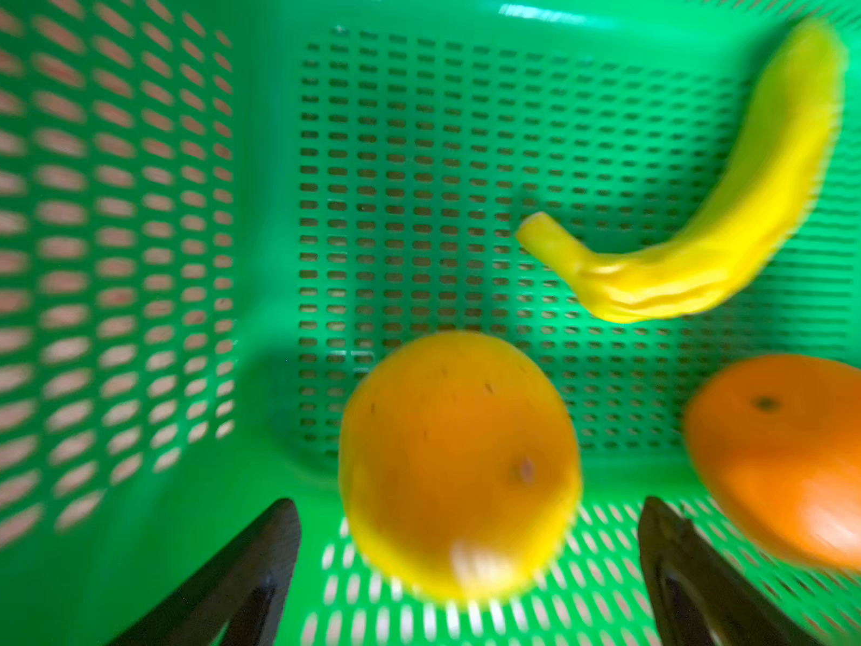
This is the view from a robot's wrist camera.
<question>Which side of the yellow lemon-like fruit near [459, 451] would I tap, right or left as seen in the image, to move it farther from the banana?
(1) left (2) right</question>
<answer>2</answer>
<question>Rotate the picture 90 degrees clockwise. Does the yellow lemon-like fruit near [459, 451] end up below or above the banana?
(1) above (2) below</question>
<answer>1</answer>
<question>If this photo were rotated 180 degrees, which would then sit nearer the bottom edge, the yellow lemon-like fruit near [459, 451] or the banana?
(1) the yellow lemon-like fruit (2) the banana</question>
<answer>2</answer>
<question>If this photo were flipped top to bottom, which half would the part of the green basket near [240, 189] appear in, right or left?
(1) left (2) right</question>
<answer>1</answer>
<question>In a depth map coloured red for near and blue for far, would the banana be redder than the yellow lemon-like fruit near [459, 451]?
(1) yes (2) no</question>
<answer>2</answer>
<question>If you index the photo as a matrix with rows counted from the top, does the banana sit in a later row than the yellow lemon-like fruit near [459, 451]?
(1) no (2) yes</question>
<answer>1</answer>
